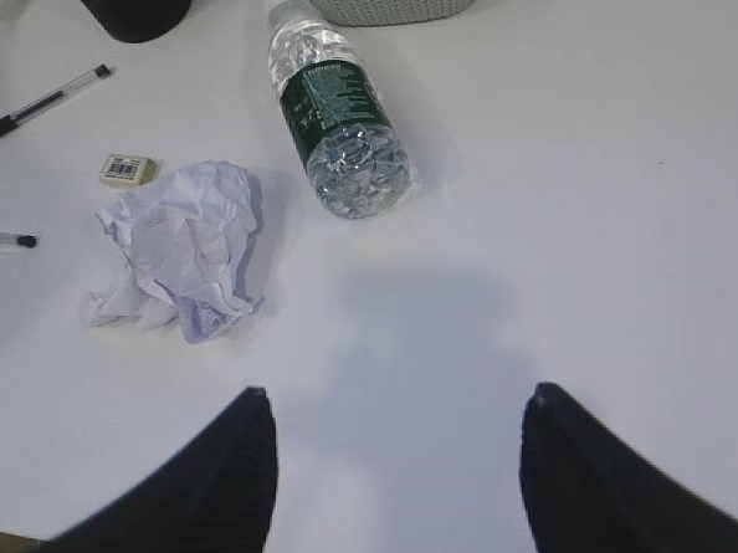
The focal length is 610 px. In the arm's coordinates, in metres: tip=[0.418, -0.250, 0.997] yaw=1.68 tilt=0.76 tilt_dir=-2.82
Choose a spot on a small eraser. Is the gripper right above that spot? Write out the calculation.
Small eraser: pixel (126, 170)
Where the gripper would land: (471, 446)
Offset right in the picture ≈ -0.230 m
Offset up in the picture ≈ 0.192 m
Picture right, in the arm's axes = (cos(yaw), sin(yaw)) = (cos(1.68), sin(1.68)) = (-0.109, 0.994)
Picture up, in the arm's axes = (-sin(yaw), cos(yaw)) = (-0.994, -0.109)
Move = offset right × picture right + offset up × picture up = -0.230 × (-0.109, 0.994) + 0.192 × (-0.994, -0.109) = (-0.166, -0.250) m
Target = tip + move = (0.418, -0.250) + (-0.166, -0.250) = (0.252, -0.500) m
Length of the move = √((-0.166)² + (-0.250)²) = 0.300 m
Lined up (within 0.02 m)? 0.300 ≥ 0.02, so no
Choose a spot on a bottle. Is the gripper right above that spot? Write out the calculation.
Bottle: pixel (349, 148)
Where the gripper would land: (471, 446)
Offset right in the picture ≈ -0.056 m
Offset up in the picture ≈ 0.161 m
Picture right, in the arm's axes = (cos(yaw), sin(yaw)) = (cos(1.68), sin(1.68)) = (-0.109, 0.994)
Picture up, in the arm's axes = (-sin(yaw), cos(yaw)) = (-0.994, -0.109)
Move = offset right × picture right + offset up × picture up = -0.056 × (-0.109, 0.994) + 0.161 × (-0.994, -0.109) = (-0.154, -0.073) m
Target = tip + move = (0.418, -0.250) + (-0.154, -0.073) = (0.264, -0.323) m
Length of the move = √((-0.154)² + (-0.073)²) = 0.170 m
Lined up (within 0.02 m)? 0.170 ≥ 0.02, so no
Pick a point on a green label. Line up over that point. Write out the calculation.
Green label: pixel (327, 96)
Where the gripper would land: (471, 446)
Offset right in the picture ≈ -0.070 m
Offset up in the picture ≈ 0.197 m
Picture right, in the arm's axes = (cos(yaw), sin(yaw)) = (cos(1.68), sin(1.68)) = (-0.109, 0.994)
Picture up, in the arm's axes = (-sin(yaw), cos(yaw)) = (-0.994, -0.109)
Move = offset right × picture right + offset up × picture up = -0.070 × (-0.109, 0.994) + 0.197 × (-0.994, -0.109) = (-0.188, -0.091) m
Target = tip + move = (0.418, -0.250) + (-0.188, -0.091) = (0.230, -0.341) m
Length of the move = √((-0.188)² + (-0.091)²) = 0.209 m
Lined up before the move (within 0.02 m)? 0.209 ≥ 0.02, so no
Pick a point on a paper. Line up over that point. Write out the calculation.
Paper: pixel (180, 229)
Where the gripper would land: (471, 446)
Offset right in the picture ≈ -0.152 m
Offset up in the picture ≈ 0.119 m
Picture right, in the arm's axes = (cos(yaw), sin(yaw)) = (cos(1.68), sin(1.68)) = (-0.109, 0.994)
Picture up, in the arm's axes = (-sin(yaw), cos(yaw)) = (-0.994, -0.109)
Move = offset right × picture right + offset up × picture up = -0.152 × (-0.109, 0.994) + 0.119 × (-0.994, -0.109) = (-0.102, -0.164) m
Target = tip + move = (0.418, -0.250) + (-0.102, -0.164) = (0.316, -0.414) m
Length of the move = √((-0.102)² + (-0.164)²) = 0.193 m
Lined up before the move (within 0.02 m)? 0.193 ≥ 0.02, so no
